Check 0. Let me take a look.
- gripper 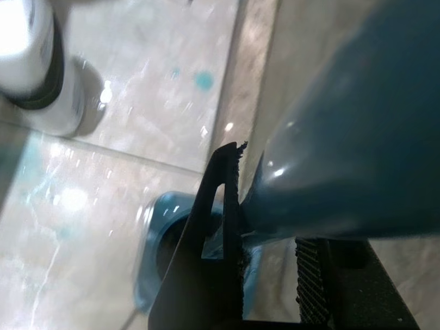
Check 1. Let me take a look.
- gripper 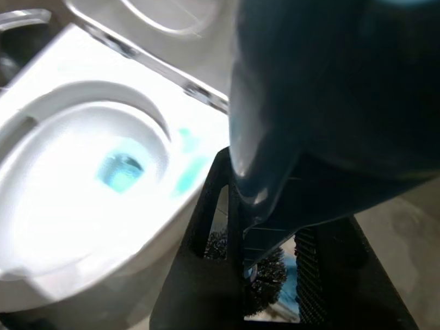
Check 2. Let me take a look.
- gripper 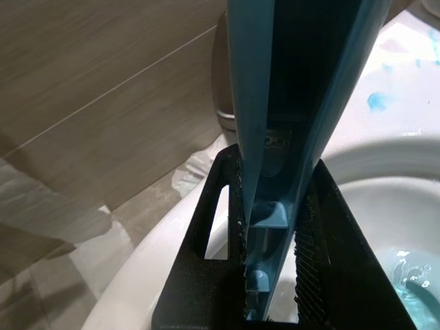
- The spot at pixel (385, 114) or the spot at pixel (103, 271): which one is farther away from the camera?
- The spot at pixel (103, 271)
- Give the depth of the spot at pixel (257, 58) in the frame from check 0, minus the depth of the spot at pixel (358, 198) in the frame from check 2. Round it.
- 6 inches
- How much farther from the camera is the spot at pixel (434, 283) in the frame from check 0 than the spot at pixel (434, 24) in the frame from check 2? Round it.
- 8 inches
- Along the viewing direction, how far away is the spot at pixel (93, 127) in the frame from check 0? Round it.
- About 17 inches
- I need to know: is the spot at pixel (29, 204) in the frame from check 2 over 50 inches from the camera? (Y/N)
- N
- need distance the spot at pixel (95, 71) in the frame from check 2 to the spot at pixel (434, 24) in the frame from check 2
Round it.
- About 18 inches
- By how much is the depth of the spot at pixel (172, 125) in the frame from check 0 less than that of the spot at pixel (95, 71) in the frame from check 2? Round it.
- 3 inches
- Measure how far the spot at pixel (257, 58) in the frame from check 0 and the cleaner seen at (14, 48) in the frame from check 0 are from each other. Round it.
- About 12 inches
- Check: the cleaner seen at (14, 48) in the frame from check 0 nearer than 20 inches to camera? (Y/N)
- Y
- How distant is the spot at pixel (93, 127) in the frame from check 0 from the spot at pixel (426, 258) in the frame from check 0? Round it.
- About 21 inches
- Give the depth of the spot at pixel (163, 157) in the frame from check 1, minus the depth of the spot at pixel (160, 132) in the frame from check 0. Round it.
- 9 inches
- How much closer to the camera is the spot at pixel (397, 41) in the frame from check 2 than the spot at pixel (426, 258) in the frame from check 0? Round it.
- 9 inches
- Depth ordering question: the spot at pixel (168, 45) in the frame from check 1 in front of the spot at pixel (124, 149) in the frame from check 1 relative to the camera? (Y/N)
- Y
